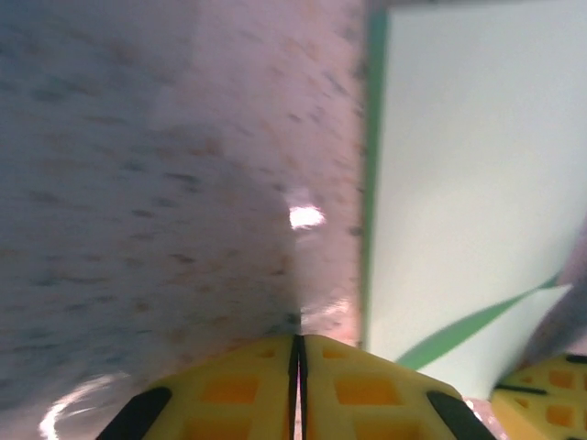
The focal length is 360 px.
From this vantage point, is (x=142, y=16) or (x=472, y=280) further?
(x=472, y=280)

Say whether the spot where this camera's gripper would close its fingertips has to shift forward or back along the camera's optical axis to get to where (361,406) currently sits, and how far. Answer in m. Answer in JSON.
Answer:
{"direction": "back", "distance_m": 0.035}

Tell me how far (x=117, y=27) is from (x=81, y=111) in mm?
13

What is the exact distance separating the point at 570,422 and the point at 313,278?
5.96 inches

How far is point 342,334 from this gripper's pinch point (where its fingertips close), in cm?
1.5

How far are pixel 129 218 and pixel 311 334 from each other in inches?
2.23

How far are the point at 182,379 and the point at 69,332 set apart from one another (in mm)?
22

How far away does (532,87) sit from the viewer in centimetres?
8.7

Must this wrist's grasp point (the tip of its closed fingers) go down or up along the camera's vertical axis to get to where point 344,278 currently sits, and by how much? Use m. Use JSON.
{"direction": "up", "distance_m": 0.019}

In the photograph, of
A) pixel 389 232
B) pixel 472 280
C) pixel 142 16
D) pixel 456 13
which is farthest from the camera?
pixel 472 280

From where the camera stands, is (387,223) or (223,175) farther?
(387,223)

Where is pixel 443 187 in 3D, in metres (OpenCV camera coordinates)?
(0.038, -0.008, 0.090)

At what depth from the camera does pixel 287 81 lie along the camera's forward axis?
0.060 meters

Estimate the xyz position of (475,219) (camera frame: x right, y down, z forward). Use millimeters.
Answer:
(53, 0, 103)

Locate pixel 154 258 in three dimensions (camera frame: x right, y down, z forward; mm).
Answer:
(-25, 7, 65)

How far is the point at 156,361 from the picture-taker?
0.076 meters

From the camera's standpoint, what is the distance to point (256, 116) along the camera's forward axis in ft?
0.200

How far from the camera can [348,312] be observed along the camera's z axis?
9.7 centimetres

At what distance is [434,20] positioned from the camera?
0.067 m

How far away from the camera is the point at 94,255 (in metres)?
0.060

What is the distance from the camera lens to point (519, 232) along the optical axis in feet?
0.386

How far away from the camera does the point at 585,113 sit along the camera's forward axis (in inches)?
4.02

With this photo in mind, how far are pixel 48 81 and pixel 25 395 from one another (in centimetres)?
5.8

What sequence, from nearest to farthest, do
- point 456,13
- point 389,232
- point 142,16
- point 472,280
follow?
point 142,16 < point 456,13 < point 389,232 < point 472,280

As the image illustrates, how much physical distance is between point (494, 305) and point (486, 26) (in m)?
0.103

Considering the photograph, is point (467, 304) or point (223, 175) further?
point (467, 304)

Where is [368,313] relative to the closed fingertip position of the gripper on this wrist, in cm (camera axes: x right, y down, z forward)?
(2.0, -0.8, 0.8)
